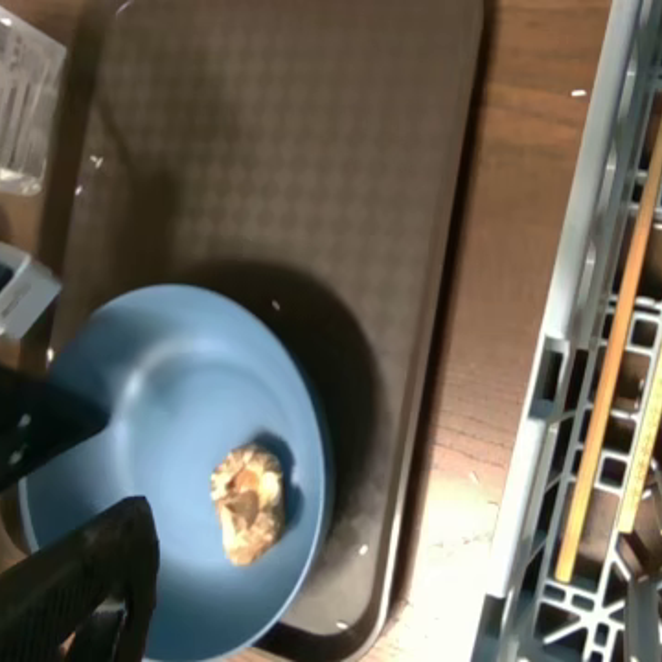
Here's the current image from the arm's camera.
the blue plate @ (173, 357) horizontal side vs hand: left
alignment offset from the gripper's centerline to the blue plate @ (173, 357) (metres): left: 0.151, then down: 0.093
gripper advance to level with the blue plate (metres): 0.245
